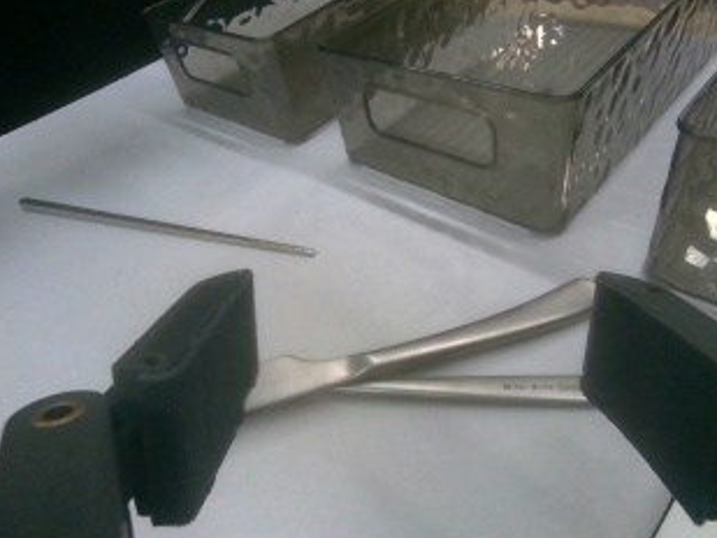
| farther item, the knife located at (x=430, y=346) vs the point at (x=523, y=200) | The point at (x=523, y=200). |
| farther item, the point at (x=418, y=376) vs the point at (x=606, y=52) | The point at (x=606, y=52). |
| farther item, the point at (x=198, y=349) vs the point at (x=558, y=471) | The point at (x=558, y=471). |
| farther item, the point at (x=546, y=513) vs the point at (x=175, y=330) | The point at (x=546, y=513). |
